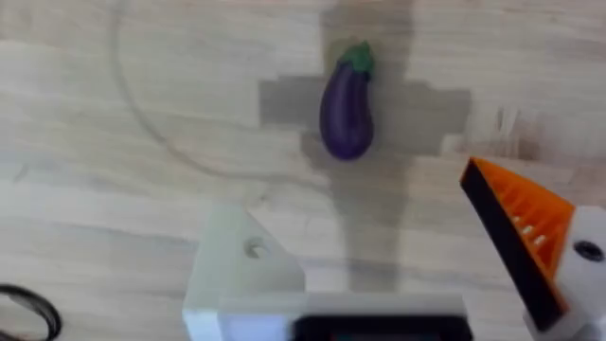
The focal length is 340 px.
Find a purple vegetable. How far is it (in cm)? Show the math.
Pixel: (347, 102)
Edges: (346, 159), (347, 48)
Span in pixels = sqrt((347 - 346)**2 + (159 - 48)**2) = 111 px
Actual span ~ 8.8 cm
Distance = focal length * actual span / span in pixels = 340 * 8.8 / 111 = 27.0 cm
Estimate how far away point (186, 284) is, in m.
0.382
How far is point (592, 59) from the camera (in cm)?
29.1
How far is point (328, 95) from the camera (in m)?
0.278
